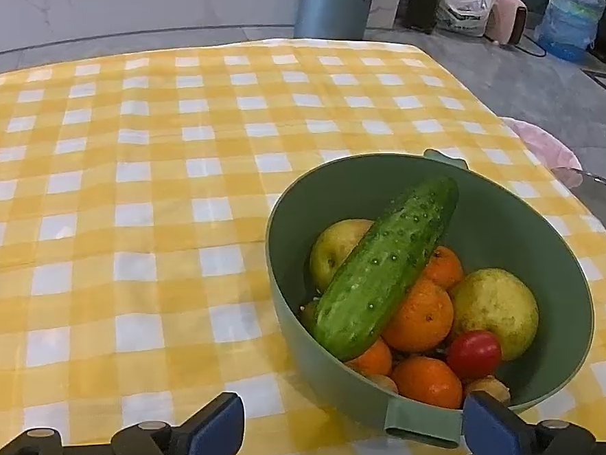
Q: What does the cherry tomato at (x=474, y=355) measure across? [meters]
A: 0.030 m.
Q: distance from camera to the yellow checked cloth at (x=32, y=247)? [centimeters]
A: 32.5 cm.
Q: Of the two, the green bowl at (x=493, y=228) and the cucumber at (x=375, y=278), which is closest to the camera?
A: The cucumber.
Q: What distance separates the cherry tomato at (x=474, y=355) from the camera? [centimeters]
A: 27.6 cm.
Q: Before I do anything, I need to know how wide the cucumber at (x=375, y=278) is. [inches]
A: 1.3 in.
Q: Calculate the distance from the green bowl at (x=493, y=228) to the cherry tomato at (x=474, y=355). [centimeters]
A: 11.0 cm.
